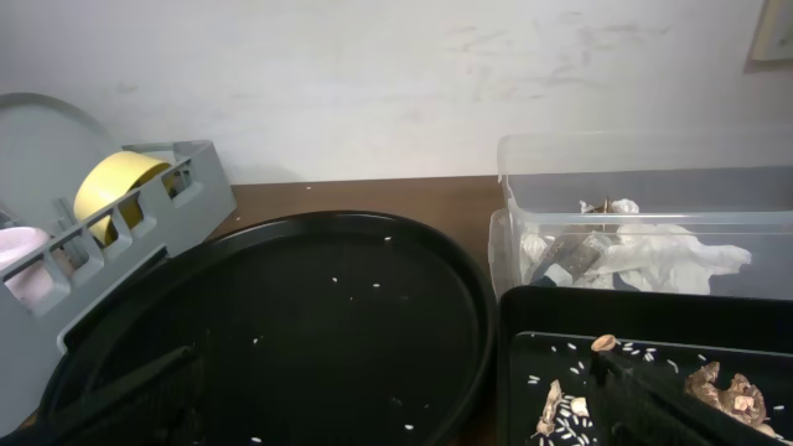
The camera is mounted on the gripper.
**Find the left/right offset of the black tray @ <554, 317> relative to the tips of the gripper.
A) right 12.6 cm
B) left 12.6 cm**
A

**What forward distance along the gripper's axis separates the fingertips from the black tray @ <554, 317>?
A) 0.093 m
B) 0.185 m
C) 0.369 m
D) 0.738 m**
B

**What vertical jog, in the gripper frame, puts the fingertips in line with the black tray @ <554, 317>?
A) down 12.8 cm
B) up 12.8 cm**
A

